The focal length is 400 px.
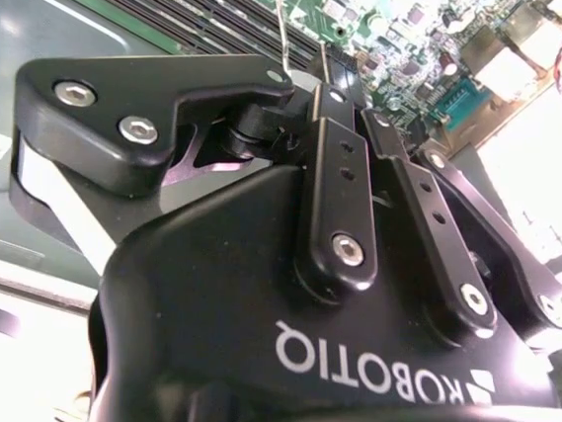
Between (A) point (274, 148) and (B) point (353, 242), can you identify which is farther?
(A) point (274, 148)

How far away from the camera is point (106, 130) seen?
6.8cm

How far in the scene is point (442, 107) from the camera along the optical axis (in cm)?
21.9

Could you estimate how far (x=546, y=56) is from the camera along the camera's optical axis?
0.569 feet

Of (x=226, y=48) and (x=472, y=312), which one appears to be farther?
(x=226, y=48)

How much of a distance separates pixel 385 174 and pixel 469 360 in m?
0.047

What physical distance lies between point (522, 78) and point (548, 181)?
0.053 meters

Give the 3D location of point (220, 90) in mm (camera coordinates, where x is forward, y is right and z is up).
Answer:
(92, -14, 28)

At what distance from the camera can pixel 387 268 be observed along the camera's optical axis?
76mm

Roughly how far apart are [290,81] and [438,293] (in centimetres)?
7.0

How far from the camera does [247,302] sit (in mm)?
57

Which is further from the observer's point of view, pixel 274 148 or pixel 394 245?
pixel 274 148

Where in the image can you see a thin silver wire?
(282,34)

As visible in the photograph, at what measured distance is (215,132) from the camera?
0.343ft

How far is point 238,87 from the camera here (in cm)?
9.6

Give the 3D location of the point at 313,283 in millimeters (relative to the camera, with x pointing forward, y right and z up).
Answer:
(62, 5, -11)

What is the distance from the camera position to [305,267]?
6.3 centimetres
